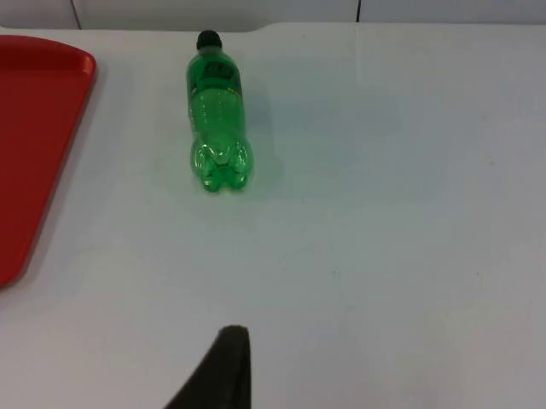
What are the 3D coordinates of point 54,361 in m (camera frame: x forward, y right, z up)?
(0.410, -0.170, -0.111)

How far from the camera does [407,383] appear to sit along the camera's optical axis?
1.290 ft

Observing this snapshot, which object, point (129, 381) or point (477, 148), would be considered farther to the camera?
point (477, 148)

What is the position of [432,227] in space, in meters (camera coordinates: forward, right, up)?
(0.489, 0.151, -0.008)

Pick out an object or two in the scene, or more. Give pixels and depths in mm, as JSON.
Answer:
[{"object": "tray", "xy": [34, 128], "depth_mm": 586}]

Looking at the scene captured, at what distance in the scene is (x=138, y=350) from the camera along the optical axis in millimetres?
414

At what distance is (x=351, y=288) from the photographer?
0.45 m

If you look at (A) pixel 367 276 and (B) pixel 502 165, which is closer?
(A) pixel 367 276

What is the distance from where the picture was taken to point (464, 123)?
58.6 cm

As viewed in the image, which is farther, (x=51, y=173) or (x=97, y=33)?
(x=97, y=33)

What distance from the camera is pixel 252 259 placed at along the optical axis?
469 millimetres

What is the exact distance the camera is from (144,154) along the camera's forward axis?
0.56m

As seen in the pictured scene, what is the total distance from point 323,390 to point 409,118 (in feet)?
1.11

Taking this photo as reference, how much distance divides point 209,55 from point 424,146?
0.25 meters

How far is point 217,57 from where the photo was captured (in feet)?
1.88

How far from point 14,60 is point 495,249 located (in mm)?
600

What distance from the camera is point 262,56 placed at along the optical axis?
679mm

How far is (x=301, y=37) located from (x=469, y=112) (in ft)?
0.82
